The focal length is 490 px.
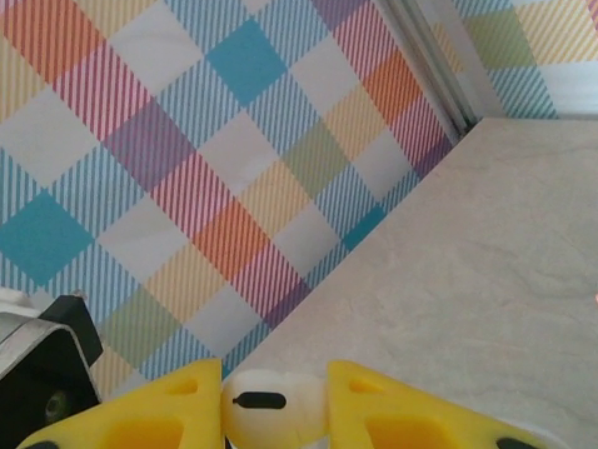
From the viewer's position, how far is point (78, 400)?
0.128m

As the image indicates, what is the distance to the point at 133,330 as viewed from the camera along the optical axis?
657 millimetres

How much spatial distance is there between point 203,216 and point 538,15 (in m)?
0.492

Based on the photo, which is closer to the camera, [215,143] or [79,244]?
[79,244]

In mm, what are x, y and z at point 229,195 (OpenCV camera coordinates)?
(-97, -41, 683)

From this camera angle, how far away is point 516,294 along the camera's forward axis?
51.1cm

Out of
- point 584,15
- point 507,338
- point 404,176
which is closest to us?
point 507,338

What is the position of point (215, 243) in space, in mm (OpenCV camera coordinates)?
(-117, 26, 688)

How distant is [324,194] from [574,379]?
423 millimetres

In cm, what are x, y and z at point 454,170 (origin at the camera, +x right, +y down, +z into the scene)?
(22.6, -7.9, 73.0)

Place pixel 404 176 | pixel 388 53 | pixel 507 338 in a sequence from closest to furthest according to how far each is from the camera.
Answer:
pixel 507 338 → pixel 388 53 → pixel 404 176

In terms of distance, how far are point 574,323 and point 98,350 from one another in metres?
0.434

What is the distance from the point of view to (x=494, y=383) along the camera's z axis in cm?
45.4

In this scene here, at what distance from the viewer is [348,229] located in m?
0.792

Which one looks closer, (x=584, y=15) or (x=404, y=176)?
(x=584, y=15)

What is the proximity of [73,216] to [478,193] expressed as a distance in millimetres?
520

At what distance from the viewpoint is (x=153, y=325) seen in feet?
2.195

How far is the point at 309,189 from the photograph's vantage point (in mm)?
743

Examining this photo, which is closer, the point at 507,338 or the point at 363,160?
the point at 507,338

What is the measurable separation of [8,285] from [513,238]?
59.4 cm

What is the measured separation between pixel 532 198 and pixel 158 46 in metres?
0.491

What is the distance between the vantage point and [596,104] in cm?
63.3

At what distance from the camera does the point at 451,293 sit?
0.561 metres
